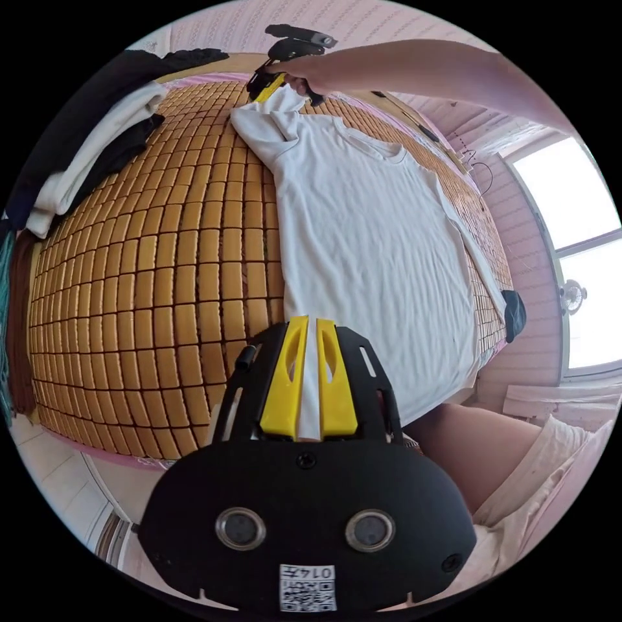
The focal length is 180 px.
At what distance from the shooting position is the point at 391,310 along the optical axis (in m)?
0.266

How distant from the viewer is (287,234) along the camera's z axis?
213 mm

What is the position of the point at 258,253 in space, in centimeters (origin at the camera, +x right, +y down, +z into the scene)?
(-6.7, -7.4, 20.3)

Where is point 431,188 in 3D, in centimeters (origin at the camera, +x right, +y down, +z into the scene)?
(35.9, -39.7, 41.2)

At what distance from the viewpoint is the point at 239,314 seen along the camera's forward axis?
188 mm

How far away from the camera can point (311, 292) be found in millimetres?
220

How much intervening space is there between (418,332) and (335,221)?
0.746ft

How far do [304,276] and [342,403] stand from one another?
0.570 ft

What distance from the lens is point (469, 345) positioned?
0.368 m

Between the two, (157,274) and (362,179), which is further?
(362,179)

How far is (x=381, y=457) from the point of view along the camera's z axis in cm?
4.6

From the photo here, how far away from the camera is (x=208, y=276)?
0.587 ft

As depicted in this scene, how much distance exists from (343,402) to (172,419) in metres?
0.200

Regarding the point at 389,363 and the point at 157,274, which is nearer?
the point at 157,274

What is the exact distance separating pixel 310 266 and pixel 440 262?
1.062 feet

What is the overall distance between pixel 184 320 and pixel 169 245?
0.299 ft

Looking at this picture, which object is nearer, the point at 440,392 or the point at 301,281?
the point at 301,281

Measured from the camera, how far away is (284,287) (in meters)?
0.212

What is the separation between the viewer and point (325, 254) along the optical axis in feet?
0.764

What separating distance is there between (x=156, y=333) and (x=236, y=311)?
95mm

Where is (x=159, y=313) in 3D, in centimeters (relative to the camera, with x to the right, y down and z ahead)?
(-16.8, -0.3, 15.4)
